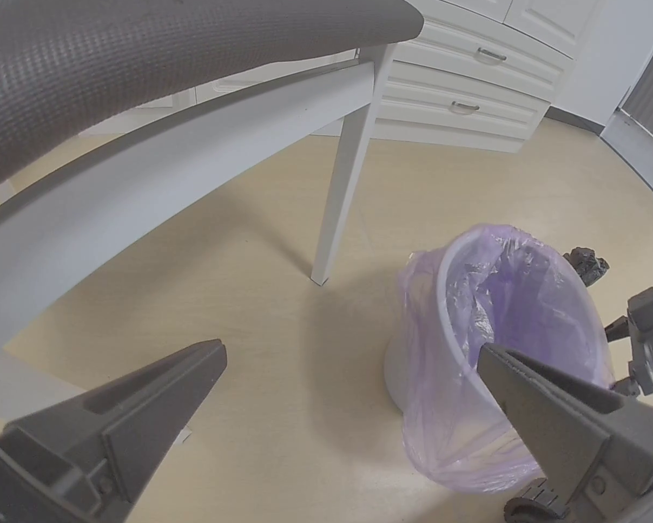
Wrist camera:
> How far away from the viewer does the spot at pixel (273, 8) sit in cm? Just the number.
7.4
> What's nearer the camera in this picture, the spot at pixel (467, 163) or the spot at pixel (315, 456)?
spot at pixel (315, 456)
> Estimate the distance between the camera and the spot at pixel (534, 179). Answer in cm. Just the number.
87.3
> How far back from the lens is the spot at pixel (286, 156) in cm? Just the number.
71.6
